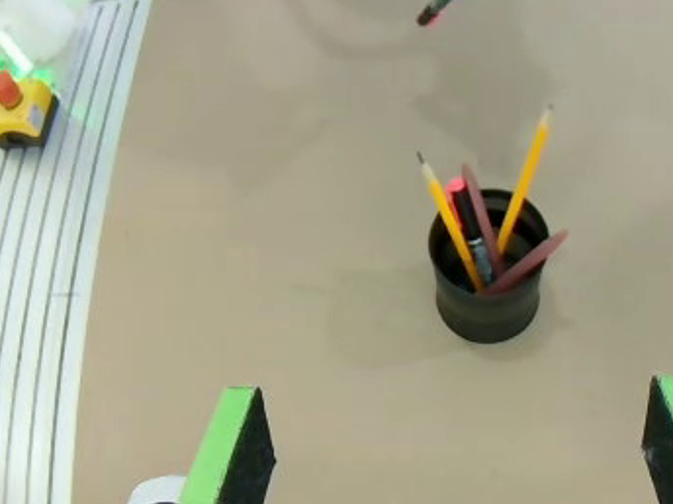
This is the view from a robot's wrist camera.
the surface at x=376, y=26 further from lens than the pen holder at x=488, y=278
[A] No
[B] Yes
[B]
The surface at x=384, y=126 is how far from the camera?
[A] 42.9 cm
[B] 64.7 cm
[B]
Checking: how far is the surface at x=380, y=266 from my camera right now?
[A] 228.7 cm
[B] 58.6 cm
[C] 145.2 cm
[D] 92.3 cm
[B]
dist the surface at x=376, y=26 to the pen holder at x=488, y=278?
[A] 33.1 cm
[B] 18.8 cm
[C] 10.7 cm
[A]
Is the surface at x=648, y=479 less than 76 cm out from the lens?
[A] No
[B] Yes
[B]
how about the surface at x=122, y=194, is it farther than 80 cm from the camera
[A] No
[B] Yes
[A]
